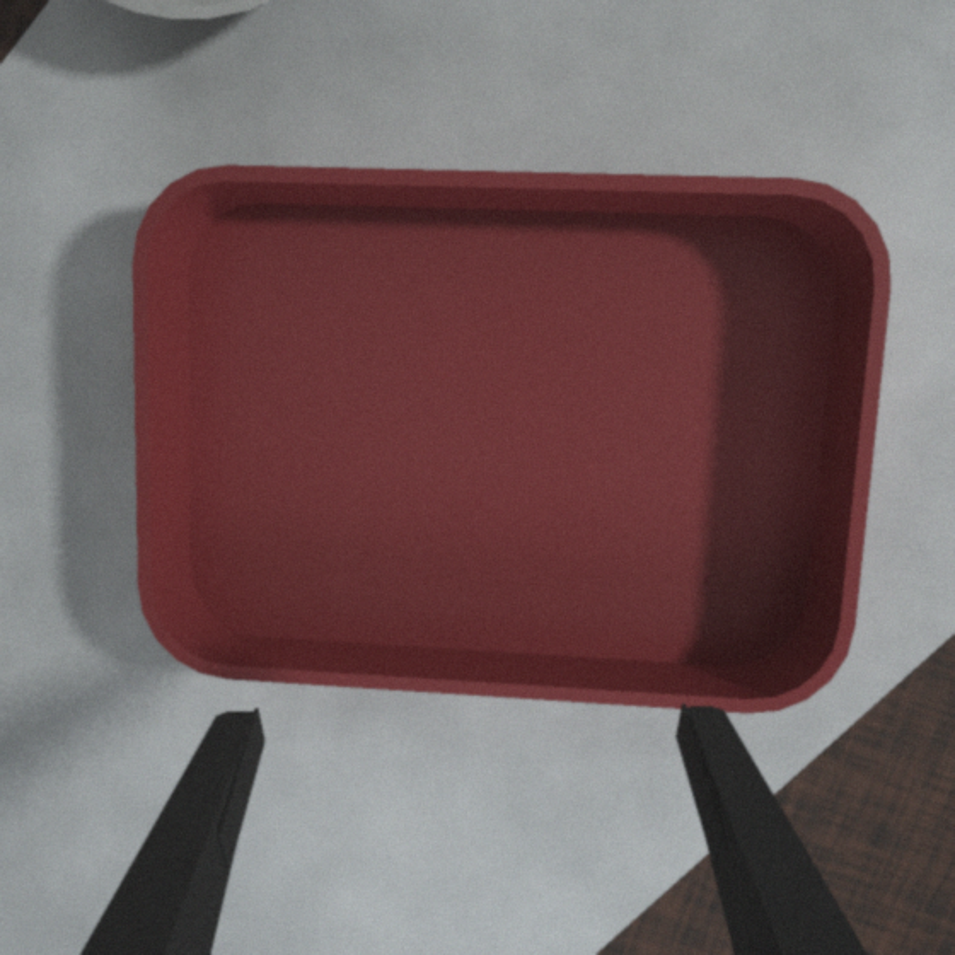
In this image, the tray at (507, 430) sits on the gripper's right.
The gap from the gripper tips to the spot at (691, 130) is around 0.17 m.
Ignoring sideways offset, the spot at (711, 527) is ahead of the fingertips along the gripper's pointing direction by 0.09 m.
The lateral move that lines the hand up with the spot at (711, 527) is 0.07 m to the right.
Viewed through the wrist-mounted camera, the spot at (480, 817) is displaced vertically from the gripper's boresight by 0.12 m down.
